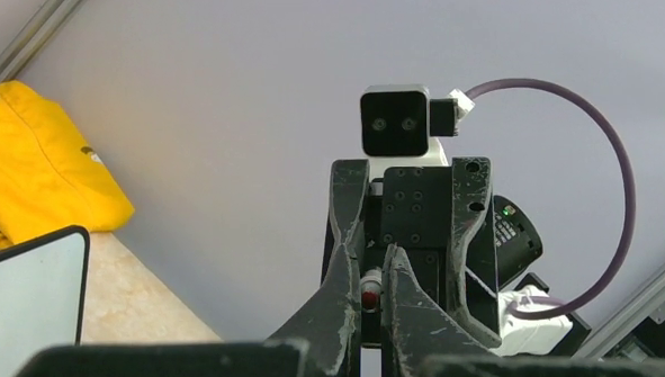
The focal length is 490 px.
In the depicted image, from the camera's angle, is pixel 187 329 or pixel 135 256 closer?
pixel 187 329

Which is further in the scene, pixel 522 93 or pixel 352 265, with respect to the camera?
pixel 522 93

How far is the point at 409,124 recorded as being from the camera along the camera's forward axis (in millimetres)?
297

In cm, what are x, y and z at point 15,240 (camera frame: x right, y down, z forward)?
(-37.1, 6.1, 59.9)

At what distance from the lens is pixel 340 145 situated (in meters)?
0.80

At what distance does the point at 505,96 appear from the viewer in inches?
29.90

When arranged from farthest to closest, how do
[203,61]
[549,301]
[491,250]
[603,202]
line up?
[203,61] > [603,202] > [549,301] > [491,250]

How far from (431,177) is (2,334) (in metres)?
0.28

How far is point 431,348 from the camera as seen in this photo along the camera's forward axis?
0.08 meters

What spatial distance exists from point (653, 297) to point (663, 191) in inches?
6.97

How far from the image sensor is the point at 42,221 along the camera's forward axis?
2.112 ft

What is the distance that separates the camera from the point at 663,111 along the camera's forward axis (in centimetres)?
72.6

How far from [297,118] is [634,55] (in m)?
0.54

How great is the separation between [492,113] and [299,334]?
29.32 inches

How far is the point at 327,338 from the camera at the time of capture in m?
0.08

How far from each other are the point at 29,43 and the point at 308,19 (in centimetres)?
46.5

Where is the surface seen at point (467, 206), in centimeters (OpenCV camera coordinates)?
(6.8, 0.9, 24.1)

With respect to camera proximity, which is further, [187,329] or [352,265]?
[187,329]

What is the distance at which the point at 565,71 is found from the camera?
741 millimetres

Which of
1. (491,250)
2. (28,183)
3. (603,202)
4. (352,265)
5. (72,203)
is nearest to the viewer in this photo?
(352,265)

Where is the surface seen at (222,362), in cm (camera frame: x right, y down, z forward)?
(-0.8, 1.2, 3.5)

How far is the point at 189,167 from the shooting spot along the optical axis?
84.0 centimetres

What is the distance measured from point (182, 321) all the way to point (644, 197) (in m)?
0.75
